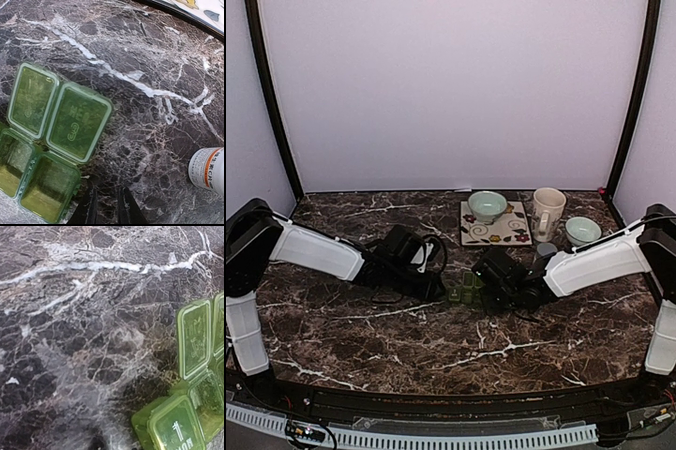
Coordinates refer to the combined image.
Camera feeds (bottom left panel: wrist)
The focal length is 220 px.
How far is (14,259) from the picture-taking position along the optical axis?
0.342 ft

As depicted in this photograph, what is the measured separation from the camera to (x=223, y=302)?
0.11 meters

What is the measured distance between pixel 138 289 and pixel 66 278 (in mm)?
47

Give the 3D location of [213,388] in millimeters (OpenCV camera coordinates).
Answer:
(61, 29, 117)

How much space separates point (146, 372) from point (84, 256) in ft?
0.26

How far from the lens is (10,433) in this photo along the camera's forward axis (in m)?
0.09

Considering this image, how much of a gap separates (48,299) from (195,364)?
0.09m

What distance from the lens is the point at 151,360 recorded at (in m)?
0.13

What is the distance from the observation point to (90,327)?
0.12m

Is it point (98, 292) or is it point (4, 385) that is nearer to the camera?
point (4, 385)

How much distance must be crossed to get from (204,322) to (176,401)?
0.04 m

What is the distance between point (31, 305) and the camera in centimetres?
10.4

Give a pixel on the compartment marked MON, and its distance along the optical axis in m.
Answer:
(176, 435), 0.097 m

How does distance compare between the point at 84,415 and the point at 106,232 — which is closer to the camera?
the point at 84,415

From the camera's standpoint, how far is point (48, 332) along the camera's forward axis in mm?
105

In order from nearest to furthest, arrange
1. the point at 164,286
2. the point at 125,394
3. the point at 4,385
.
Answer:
the point at 4,385 < the point at 125,394 < the point at 164,286

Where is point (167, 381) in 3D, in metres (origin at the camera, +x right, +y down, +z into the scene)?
(0.035, 0.027, 0.130)

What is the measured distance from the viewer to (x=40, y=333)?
10.3cm
